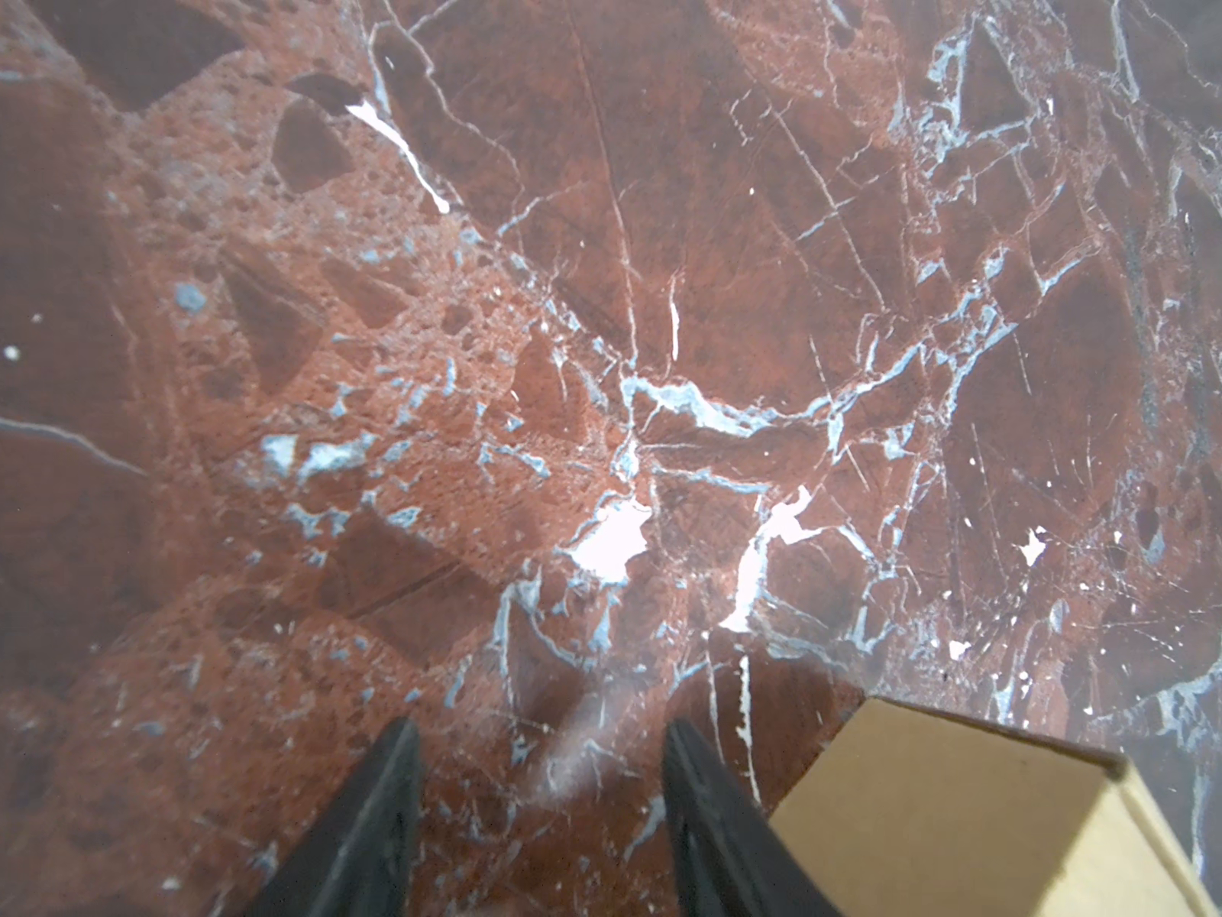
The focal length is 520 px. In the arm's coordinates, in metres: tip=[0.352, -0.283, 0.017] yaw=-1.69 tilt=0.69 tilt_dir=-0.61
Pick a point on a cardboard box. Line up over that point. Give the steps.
Cardboard box: at (942, 813)
Spot straight below the gripper: (519, 723)
Error right in the picture ≈ 0.076 m
Error up in the picture ≈ -0.015 m
Picture right, in the arm's axes = (cos(yaw), sin(yaw)) = (cos(-1.69), sin(-1.69)) = (-0.119, -0.993)
Picture up, in the arm's axes = (-sin(yaw), cos(yaw)) = (0.993, -0.119)
Move = error right × picture right + error up × picture up = 0.076 × (-0.119, -0.993) + (-0.015) × (0.993, -0.119) = (-0.024, -0.074) m
Target = tip + move = (0.352, -0.283) + (-0.024, -0.074) = (0.328, -0.357) m
Length of the move = √((-0.024)² + (-0.074)²) = 0.078 m
Already lined up (within 0.02 m)? 0.078 ≥ 0.02, so no
